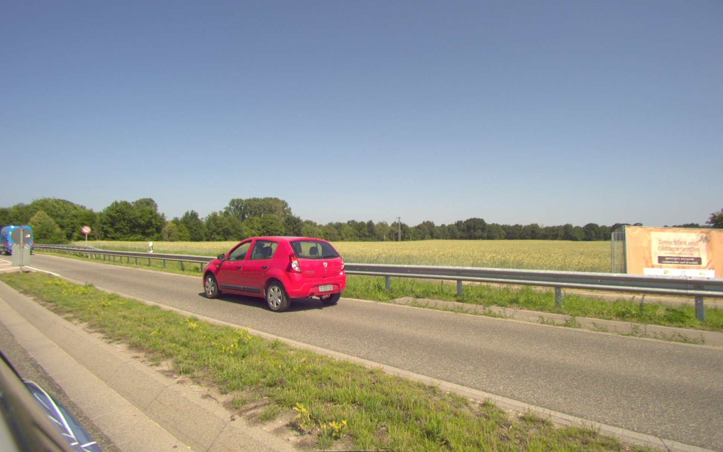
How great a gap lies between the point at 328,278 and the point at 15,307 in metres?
7.29

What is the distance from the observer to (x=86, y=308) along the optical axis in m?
7.57

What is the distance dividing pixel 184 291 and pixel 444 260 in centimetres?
1238

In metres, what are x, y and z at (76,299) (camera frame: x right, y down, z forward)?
(-6.49, 1.68, 8.73)

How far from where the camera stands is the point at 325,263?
6879mm

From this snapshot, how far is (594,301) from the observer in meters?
9.02

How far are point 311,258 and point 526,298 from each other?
19.3ft

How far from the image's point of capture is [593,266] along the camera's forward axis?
15601 millimetres

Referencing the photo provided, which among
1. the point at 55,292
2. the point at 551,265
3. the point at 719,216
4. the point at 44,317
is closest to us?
the point at 44,317

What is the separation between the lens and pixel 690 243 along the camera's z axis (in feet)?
38.8

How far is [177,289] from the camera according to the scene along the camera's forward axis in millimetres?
12574

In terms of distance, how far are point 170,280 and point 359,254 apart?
38.1 feet

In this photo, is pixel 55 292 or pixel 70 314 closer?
pixel 70 314

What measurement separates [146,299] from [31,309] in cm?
262

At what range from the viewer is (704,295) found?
575 centimetres

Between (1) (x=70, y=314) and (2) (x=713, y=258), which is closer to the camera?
(1) (x=70, y=314)

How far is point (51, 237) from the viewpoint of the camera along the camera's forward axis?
71.1 m

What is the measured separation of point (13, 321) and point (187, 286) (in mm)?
6390

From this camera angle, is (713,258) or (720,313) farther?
(713,258)

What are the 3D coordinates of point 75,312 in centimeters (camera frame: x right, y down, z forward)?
(-531, 162, 712)

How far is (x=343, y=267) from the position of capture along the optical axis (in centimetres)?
703

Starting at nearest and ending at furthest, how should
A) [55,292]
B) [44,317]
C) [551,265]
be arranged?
[44,317] → [55,292] → [551,265]

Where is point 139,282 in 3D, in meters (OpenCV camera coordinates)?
(-8.71, 2.26, 15.10)
